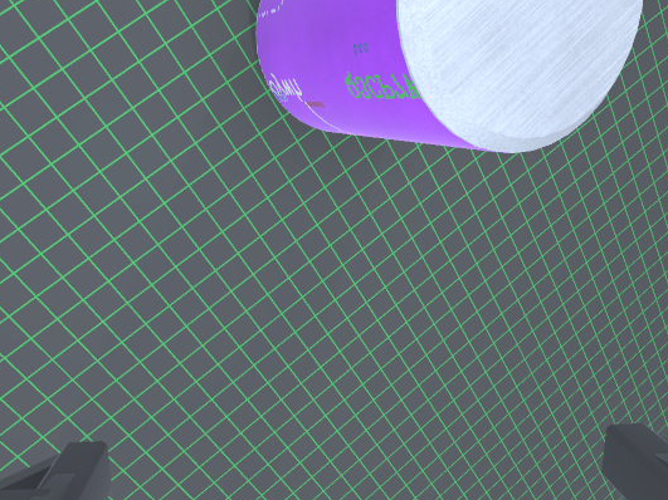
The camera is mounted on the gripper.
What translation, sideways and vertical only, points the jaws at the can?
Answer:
Right 1.1 inches / up 2.5 inches.
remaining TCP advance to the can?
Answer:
2.5 inches.
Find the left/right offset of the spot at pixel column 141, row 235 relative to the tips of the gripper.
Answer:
Left 2.6 inches.
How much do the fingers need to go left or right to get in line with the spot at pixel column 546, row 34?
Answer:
Right 2.1 inches.
